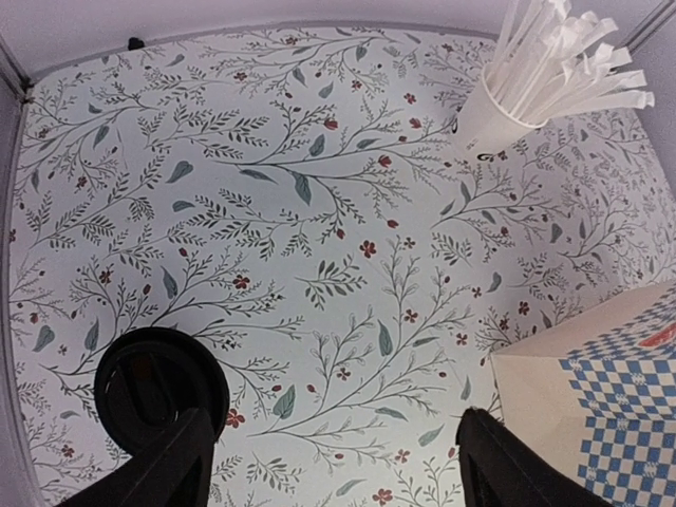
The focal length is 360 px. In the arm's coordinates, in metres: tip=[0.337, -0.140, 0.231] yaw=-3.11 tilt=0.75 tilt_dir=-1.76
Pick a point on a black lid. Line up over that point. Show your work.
Black lid: at (155, 372)
Spot straight below the gripper: (287, 376)
Gap right in the image ≈ -0.085 m
Gap up in the image ≈ 0.007 m
Image right, in the arm's axes = (cos(yaw), sin(yaw)) = (cos(-3.11), sin(-3.11)) = (-1.000, -0.032)
Image up, in the arm's axes = (-sin(yaw), cos(yaw)) = (0.032, -1.000)
Move = gap right × image right + gap up × image up = -0.085 × (-1.000, -0.032) + 0.007 × (0.032, -1.000) = (0.085, -0.004) m
Target = tip + move = (0.337, -0.140) + (0.085, -0.004) = (0.422, -0.144) m
Distance to move = √(0.085² + (-0.004)²) = 0.085 m
Lined up already (within 0.02 m)? 0.085 ≥ 0.02, so no
